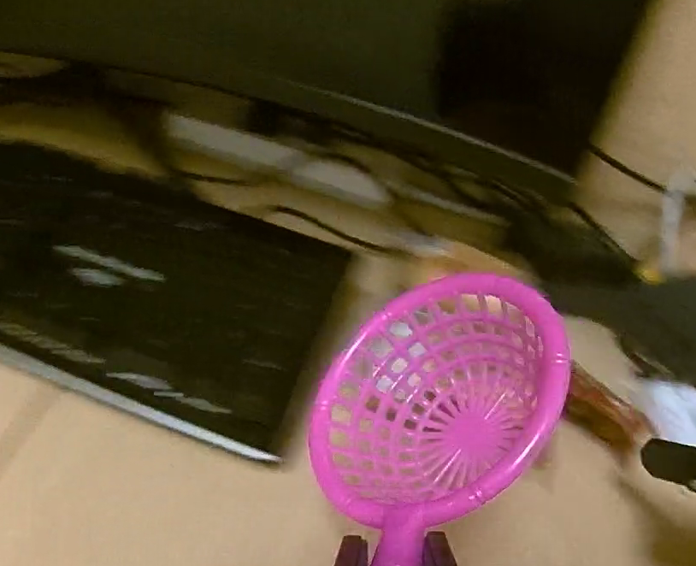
Find a pink plastic strainer. Give the pixel, then the depth in centimetres.
Answer:
(443,397), 15.6 centimeters
Point to a power strip.
Answer:
(285,162)
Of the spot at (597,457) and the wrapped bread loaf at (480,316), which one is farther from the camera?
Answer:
Not in view.
whats closer to the camera the spot at (293,86) or the spot at (43,85)
Answer:
The spot at (293,86).
